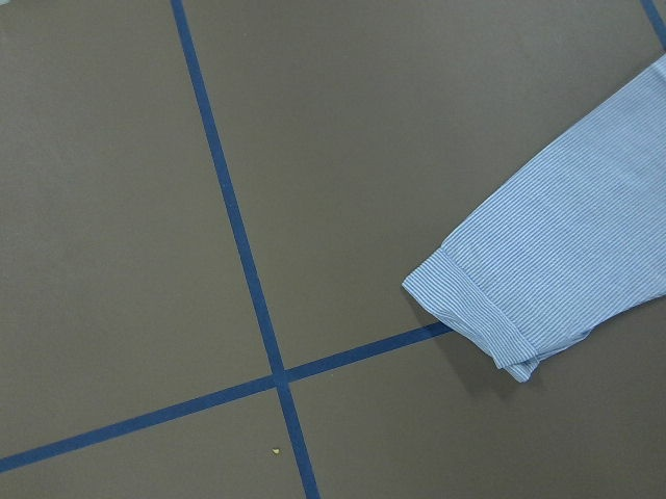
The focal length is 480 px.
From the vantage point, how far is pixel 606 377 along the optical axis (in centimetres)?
36.9

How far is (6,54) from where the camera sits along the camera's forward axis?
437 millimetres

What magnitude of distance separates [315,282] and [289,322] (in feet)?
0.126

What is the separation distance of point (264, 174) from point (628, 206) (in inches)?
11.74

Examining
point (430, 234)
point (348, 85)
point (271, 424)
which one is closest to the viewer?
point (271, 424)

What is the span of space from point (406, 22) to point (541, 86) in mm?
131

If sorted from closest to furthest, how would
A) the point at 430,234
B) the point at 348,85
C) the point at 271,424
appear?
the point at 271,424 < the point at 430,234 < the point at 348,85

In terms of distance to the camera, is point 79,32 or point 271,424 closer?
point 271,424

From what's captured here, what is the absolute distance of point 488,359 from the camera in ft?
1.231

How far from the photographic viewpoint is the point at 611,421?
363 millimetres

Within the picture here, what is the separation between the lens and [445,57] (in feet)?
1.386

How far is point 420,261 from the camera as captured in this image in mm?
391

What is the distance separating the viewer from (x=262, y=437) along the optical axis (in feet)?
1.210

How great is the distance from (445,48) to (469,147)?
0.093m

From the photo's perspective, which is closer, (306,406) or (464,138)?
(306,406)

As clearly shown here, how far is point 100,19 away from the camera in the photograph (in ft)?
1.445

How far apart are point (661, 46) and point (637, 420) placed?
0.317m

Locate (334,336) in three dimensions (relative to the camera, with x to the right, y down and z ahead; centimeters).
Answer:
(0.1, 6.6, 38.1)

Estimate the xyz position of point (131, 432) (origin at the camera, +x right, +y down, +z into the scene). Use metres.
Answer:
(-0.155, 0.139, 0.372)

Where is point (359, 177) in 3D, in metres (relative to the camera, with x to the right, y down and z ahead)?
(0.022, -0.063, 0.405)

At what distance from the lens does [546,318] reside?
1.207 ft

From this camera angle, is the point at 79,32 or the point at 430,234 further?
the point at 79,32

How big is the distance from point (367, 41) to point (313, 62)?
0.052 m
